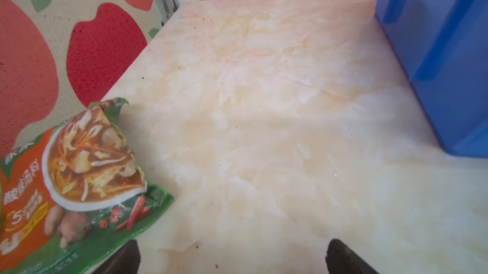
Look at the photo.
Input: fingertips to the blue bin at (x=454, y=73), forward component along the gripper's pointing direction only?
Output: The fingertips would draw even with the blue bin at (x=454, y=73) after a forward move of 66 millimetres.
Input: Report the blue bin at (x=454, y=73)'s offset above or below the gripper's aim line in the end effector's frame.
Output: In the end effector's frame, the vertical correction needed to align with the blue bin at (x=454, y=73) is 66 millimetres up.
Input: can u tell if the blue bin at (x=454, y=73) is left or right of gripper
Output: To line up with the blue bin at (x=454, y=73), the gripper must shift right.
